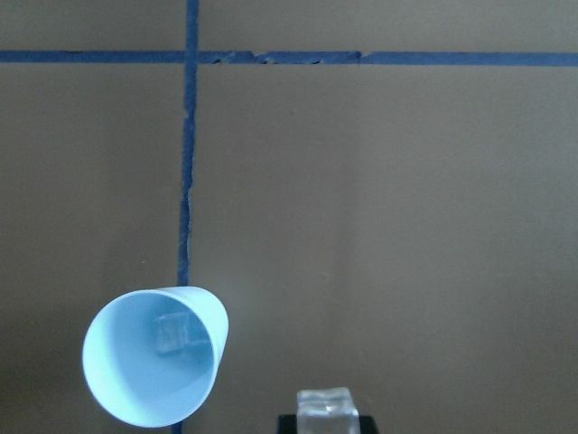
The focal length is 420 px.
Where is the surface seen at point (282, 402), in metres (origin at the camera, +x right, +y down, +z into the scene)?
(-0.006, 0.139, 0.311)

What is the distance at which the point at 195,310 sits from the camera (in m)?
0.24

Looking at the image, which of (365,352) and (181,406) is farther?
(365,352)

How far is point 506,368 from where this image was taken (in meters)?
0.30

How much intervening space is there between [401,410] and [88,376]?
0.21m

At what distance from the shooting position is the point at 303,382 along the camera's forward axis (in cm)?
31.0

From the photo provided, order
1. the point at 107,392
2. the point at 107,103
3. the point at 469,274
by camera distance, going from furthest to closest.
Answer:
the point at 107,103 → the point at 469,274 → the point at 107,392

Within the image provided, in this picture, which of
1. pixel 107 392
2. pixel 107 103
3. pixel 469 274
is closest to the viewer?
pixel 107 392

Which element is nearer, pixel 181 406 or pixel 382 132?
pixel 181 406

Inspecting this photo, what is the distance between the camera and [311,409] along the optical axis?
0.470ft

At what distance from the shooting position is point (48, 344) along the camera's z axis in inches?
12.76

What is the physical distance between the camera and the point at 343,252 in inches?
12.23

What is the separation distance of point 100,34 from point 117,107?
0.06 m

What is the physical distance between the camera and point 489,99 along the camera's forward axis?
1.003ft

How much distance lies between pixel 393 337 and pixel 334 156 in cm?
14.0

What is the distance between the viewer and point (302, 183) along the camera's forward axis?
0.31 metres

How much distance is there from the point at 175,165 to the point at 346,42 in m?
0.16

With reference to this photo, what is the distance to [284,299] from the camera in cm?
31.3

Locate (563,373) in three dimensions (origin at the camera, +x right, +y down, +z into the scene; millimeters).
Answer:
(196, 114, 298)

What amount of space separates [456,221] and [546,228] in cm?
6.4

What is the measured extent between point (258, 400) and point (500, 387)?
177 millimetres

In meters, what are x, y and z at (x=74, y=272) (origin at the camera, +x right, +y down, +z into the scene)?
(-0.167, 0.044, 0.324)
